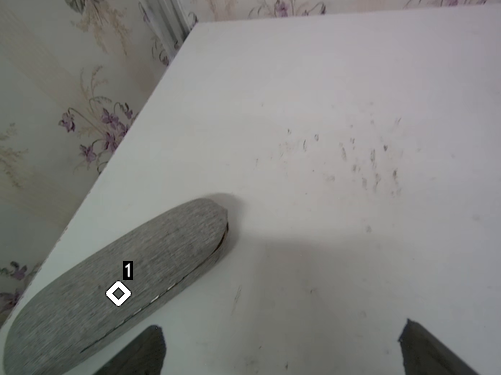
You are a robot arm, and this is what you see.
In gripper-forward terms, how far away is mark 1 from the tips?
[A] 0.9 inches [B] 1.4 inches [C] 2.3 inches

C

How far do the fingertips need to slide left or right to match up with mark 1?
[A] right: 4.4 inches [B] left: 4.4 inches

B

